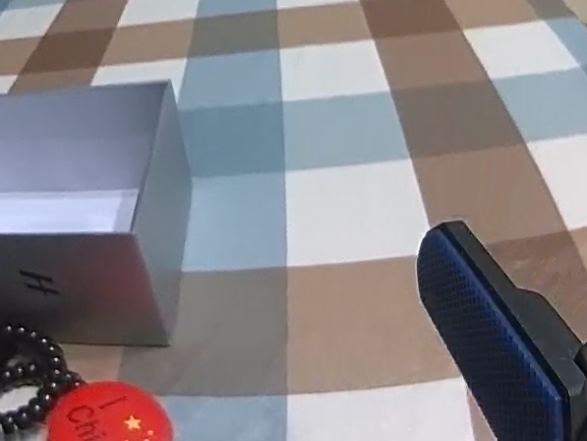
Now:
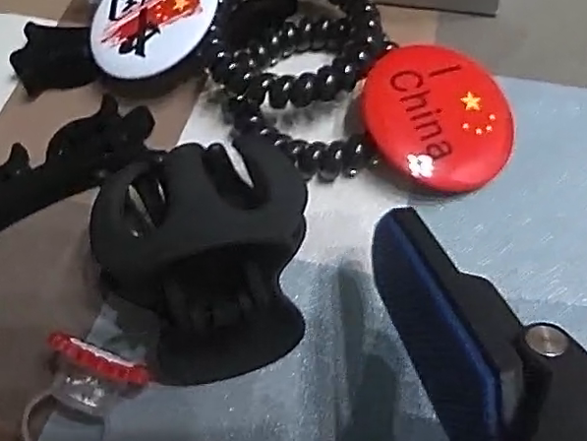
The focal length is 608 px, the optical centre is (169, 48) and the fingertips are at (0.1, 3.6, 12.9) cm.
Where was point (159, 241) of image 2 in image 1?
out of view
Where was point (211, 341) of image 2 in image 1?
out of view
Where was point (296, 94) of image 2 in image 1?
[3, 425]
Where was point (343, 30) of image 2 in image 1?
[44, 372]
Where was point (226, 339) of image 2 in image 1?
out of view
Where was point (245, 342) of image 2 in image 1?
out of view
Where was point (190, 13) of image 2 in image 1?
out of view
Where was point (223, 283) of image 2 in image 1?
out of view
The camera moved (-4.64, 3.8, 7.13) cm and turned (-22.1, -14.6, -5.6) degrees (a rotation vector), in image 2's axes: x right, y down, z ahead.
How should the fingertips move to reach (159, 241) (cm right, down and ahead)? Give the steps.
Match in image 1: out of view, so can't triangulate
Estimated depth ≈ 11.3 cm
Right of the camera = (x - centre x) × depth / focal length = (159 - 169) × 11.3 / 608 = -0.2 cm
Down from the camera = (y - centre y) × depth / focal length = (241 - 48) × 11.3 / 608 = 3.6 cm
From the fingertips = (right, down, depth) - fingertips = (-0.2, 3.6, 11.3) - (0.1, 3.6, 12.9) = (-0.3, 0.0, -1.6) cm
If I closed now, would that point be between the fingertips? yes
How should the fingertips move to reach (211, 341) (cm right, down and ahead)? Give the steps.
Match in image 1: out of view, so can't triangulate
Estimated depth ≈ 11.4 cm
Right of the camera ≈ 0.9 cm
Down from the camera ≈ 6.0 cm
From the fingertips = (right, down, depth) - fingertips = (0.9, 6.0, 11.4) - (0.1, 3.6, 12.9) = (0.8, 2.4, -1.5) cm
If I closed now, would that point be between the fingertips? no
